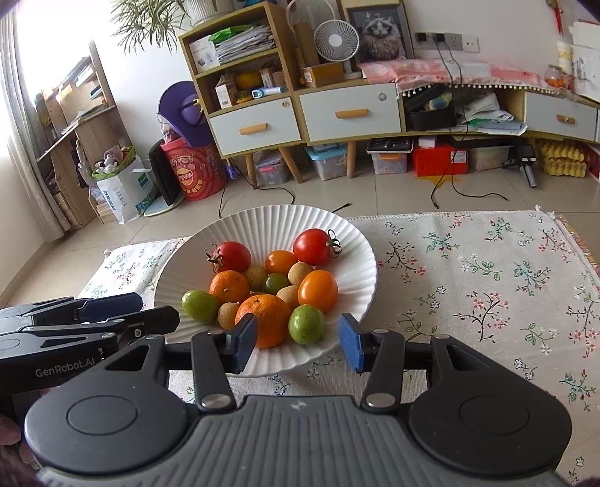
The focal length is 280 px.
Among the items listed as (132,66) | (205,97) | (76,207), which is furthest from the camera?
(76,207)

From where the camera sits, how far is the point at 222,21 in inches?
29.26

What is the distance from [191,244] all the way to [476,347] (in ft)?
0.97

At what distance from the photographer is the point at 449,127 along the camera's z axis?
0.84m

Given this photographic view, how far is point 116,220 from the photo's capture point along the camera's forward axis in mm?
1521

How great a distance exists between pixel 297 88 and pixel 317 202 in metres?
0.46

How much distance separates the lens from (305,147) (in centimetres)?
115.4

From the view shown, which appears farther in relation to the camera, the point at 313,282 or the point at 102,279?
the point at 102,279

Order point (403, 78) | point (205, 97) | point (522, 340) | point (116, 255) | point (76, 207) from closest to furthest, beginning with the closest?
point (522, 340) < point (116, 255) < point (403, 78) < point (205, 97) < point (76, 207)

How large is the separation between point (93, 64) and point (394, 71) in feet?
5.58

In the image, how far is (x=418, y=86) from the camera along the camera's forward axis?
30.75 inches

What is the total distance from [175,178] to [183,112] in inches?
14.85

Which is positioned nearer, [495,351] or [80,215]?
[495,351]

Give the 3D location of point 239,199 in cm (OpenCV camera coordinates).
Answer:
(-26.1, -24.6, 121.8)

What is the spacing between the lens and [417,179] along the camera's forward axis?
3.298 feet

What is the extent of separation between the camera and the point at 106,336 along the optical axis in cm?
11.2

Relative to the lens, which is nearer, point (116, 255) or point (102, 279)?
point (102, 279)

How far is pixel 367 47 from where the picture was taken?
2.968 feet

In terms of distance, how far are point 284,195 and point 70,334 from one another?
42.49 inches

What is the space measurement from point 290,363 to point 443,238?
0.699 feet

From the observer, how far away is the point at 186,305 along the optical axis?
0.716 ft

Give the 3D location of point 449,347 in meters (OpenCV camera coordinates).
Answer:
(0.050, 0.031, 0.079)

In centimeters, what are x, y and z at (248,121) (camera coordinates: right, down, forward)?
(-19.6, -52.7, 100.1)
